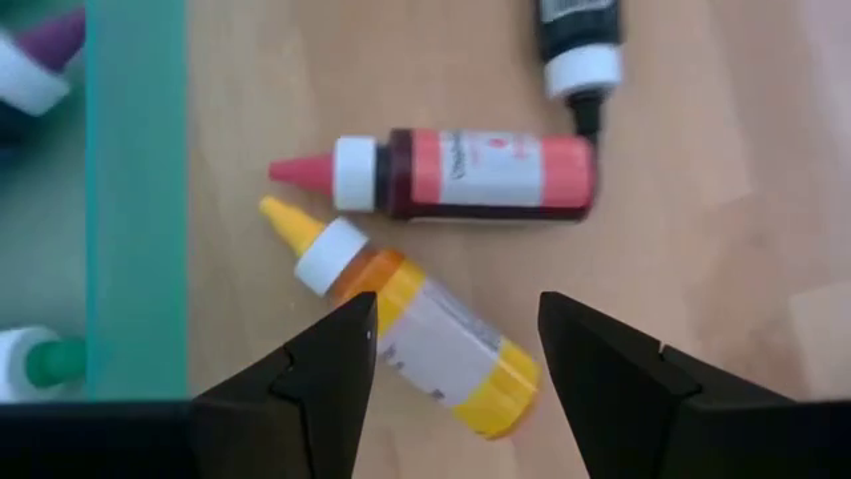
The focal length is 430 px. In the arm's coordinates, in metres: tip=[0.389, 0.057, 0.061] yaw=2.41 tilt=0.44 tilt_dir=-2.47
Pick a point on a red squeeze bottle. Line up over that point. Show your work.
Red squeeze bottle: pixel (467, 173)
Spot straight below the gripper: (445, 298)
Error right in the image ~ 0.007 m
Error up in the image ~ 0.044 m
Image right, in the arm's axes = (cos(yaw), sin(yaw)) = (cos(2.41), sin(2.41)) = (-0.744, 0.668)
Image up, in the arm's axes = (-sin(yaw), cos(yaw)) = (-0.668, -0.744)
Move = error right * image right + error up * image up = 0.007 * (-0.744, 0.668) + 0.044 * (-0.668, -0.744) = (-0.035, -0.028) m
Target = tip + move = (0.389, 0.057) + (-0.035, -0.028) = (0.354, 0.029) m
Distance to move = sqrt((-0.035)**2 + (-0.028)**2) = 0.045 m
Lined up before the move (within 0.02 m)? 0.045 >= 0.02, so no
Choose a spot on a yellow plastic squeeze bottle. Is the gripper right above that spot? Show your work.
Yellow plastic squeeze bottle: pixel (407, 331)
Spot straight below the gripper: (445, 298)
Error right in the image ~ -0.013 m
Error up in the image ~ -0.011 m
Image right, in the arm's axes = (cos(yaw), sin(yaw)) = (cos(2.41), sin(2.41)) = (-0.744, 0.668)
Image up, in the arm's axes = (-sin(yaw), cos(yaw)) = (-0.668, -0.744)
Move = error right * image right + error up * image up = -0.013 * (-0.744, 0.668) + (-0.011) * (-0.668, -0.744) = (0.017, -0.001) m
Target = tip + move = (0.389, 0.057) + (0.017, -0.001) = (0.406, 0.056) m
Distance to move = sqrt(0.017**2 + (-0.001)**2) = 0.017 m
Lined up (within 0.02 m)? 0.017 < 0.02, so yes
